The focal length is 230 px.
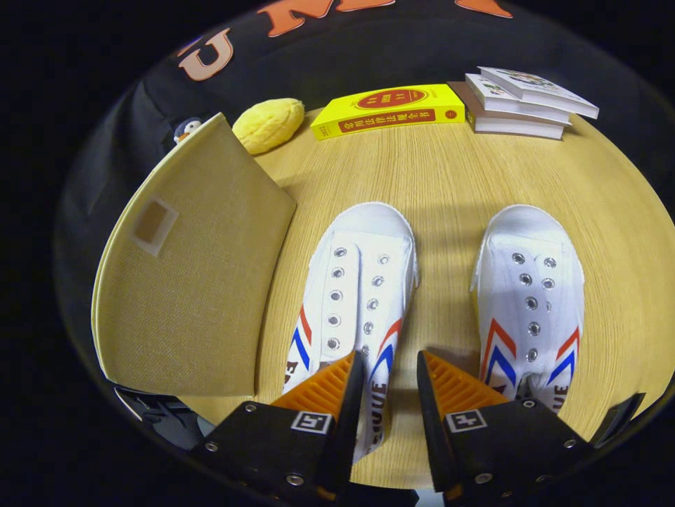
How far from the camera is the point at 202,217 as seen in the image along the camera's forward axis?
0.538 feet

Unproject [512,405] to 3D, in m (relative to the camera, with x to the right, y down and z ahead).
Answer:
(0.060, 0.065, 0.047)

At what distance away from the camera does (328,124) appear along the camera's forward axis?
1.141ft

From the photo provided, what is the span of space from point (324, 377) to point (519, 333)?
10.9 centimetres

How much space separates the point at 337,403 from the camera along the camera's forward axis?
0.080 meters

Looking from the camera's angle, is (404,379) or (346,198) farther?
(346,198)

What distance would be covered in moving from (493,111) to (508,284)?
31.6cm

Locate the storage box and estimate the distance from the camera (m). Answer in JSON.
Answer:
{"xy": [191, 282], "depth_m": 0.153}

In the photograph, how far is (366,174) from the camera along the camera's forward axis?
0.281 m

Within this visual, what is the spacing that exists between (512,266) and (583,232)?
130 millimetres

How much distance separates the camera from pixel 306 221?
0.909 feet

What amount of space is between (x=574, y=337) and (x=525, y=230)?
91mm

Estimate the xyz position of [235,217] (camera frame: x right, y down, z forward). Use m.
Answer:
(-0.097, -0.038, 0.199)

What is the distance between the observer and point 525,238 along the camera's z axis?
0.117 meters

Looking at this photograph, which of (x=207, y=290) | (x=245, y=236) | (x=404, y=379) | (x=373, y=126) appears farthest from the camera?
(x=373, y=126)

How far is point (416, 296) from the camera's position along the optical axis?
0.175 metres

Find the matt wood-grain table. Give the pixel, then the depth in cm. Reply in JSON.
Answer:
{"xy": [452, 175], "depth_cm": 22.6}

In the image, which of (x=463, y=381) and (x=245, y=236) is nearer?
(x=463, y=381)

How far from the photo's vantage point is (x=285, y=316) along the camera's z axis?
0.716 ft
